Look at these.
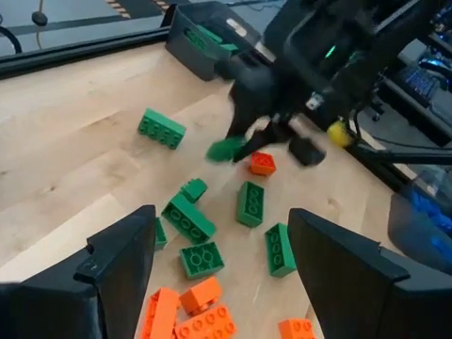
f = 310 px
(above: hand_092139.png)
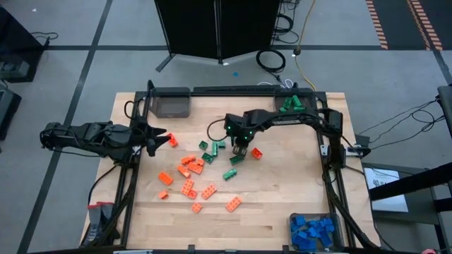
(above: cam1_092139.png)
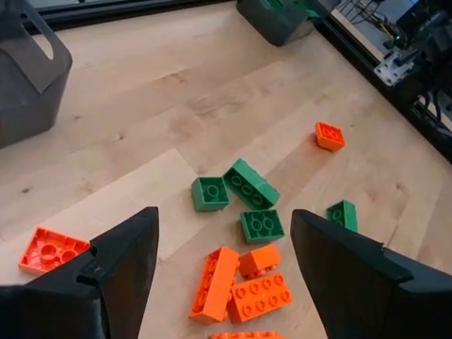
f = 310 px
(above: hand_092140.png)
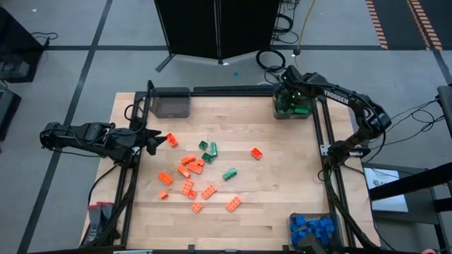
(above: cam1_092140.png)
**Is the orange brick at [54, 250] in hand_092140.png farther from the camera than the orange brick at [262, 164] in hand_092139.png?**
no

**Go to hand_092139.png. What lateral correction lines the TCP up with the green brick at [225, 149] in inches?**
1.3 inches to the right

